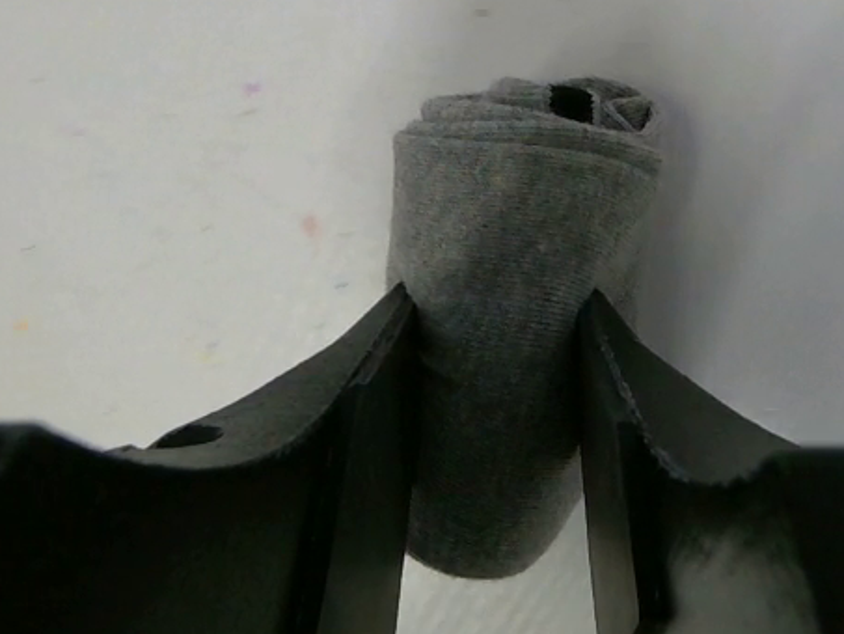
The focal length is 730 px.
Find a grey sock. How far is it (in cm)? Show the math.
Pixel: (526, 230)
Edge pixels: (507, 574), (530, 82)
Size in the image = √((530 − 507)² + (574 − 82)²) = 493 px
Actual size ≈ 9.1 cm
Depth = focal length × actual size / size in the image = 730 × 9.1 / 493 = 13.5 cm
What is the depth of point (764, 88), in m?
0.182
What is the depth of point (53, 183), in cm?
21.0
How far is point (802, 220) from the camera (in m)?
0.179
